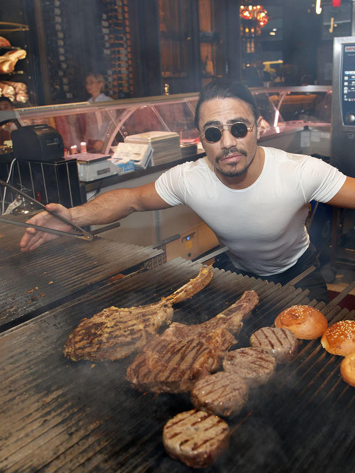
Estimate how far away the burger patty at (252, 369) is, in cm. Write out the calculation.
Edges: (222, 365), (276, 365)
Real span ≈ 20.2 cm
Apparent span = 276 - 222 = 54 px
Focal length ≈ 440 px
Distance = focal length · real span / apparent span = 440 · 20.2 / 54 = 164.6 cm
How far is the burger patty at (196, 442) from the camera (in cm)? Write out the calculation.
Edges: (162, 438), (229, 438)
Real span ≈ 19.4 cm
Apparent span = 229 - 162 = 67 px
Distance = focal length · real span / apparent span = 440 · 19.4 / 67 = 127.4 cm
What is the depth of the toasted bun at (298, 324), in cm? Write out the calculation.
Edges: (274, 322), (327, 322)
Real span ≈ 22.7 cm
Apparent span = 327 - 274 = 53 px
Distance = focal length · real span / apparent span = 440 · 22.7 / 53 = 188.5 cm
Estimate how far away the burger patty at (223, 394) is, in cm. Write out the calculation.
Edges: (190, 394), (248, 394)
Real span ≈ 19.1 cm
Apparent span = 248 - 190 = 58 px
Distance = focal length · real span / apparent span = 440 · 19.1 / 58 = 144.9 cm
